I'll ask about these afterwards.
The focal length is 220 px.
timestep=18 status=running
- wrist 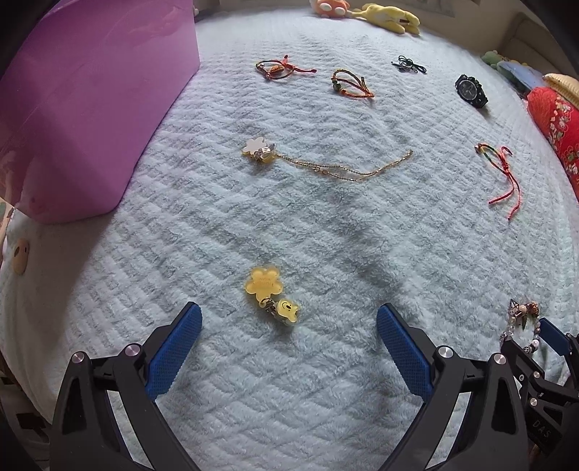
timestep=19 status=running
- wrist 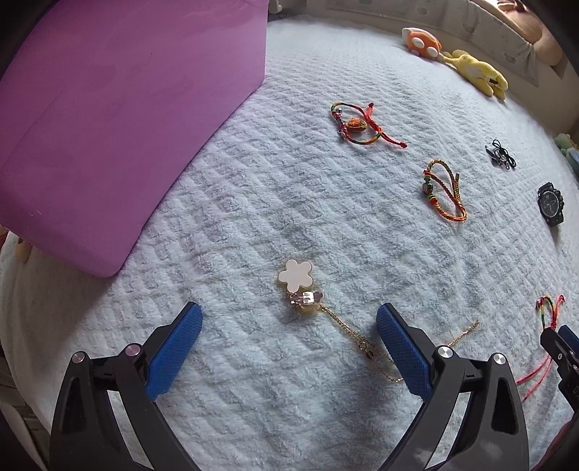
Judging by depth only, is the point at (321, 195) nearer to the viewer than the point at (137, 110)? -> no
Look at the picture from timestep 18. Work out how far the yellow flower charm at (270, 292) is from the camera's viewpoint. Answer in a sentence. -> The depth is 117 millimetres.
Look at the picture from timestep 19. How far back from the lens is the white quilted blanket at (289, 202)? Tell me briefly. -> Around 151 millimetres.
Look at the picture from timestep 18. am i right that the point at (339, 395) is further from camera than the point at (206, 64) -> no
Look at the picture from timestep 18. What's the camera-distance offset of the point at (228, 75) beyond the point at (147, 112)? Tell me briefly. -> By about 71 millimetres.
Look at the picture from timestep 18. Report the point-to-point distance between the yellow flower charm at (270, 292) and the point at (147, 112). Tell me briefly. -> approx 212 millimetres
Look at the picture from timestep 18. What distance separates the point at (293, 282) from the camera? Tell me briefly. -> Around 123 millimetres.
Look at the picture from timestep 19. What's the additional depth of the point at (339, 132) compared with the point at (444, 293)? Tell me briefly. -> Just about 68 millimetres.
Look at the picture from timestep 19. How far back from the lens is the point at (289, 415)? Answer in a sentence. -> I'd estimate 92 millimetres.
